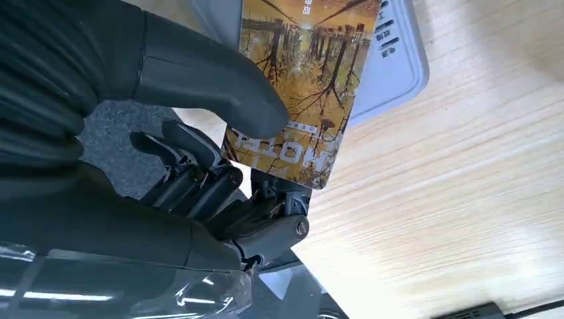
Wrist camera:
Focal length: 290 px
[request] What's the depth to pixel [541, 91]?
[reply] Estimated at 7 in.
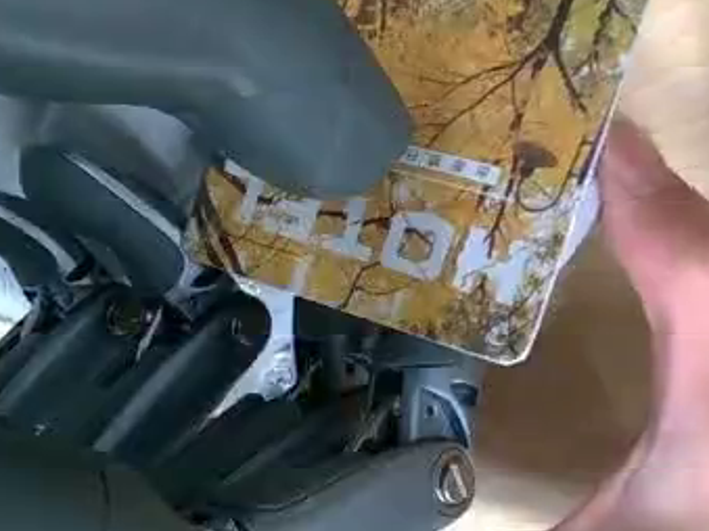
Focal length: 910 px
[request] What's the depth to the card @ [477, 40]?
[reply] Estimated at 5 in.
